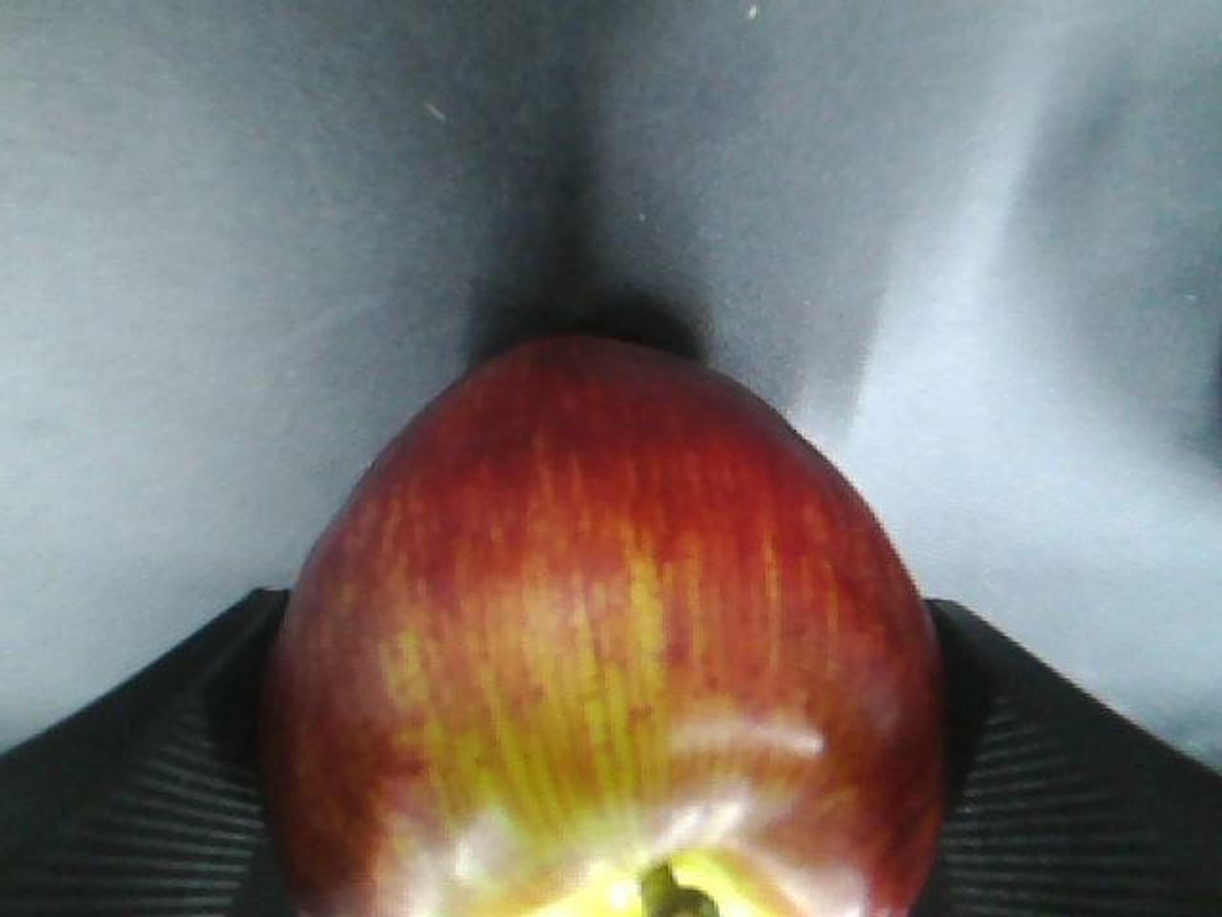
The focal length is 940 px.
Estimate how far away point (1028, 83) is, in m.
0.129
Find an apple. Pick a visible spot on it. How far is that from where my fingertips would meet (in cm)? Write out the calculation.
Where the fingertips would meet: pixel (622, 671), depth ≈ 12.0 cm
Apple: pixel (604, 663), depth ≈ 8.4 cm
Forward = object depth - fingertip depth = 8.4 - 12.0 = -3.6 cm
Right of the fingertips ≈ -0.2 cm
Down from the fingertips ≈ -1.0 cm
Distance = √(forward² + right² + down²) = √((-3.6)² + (-0.2)² + (-1.0)²) = 3.7 cm
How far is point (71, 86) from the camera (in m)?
0.127
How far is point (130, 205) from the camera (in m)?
0.137
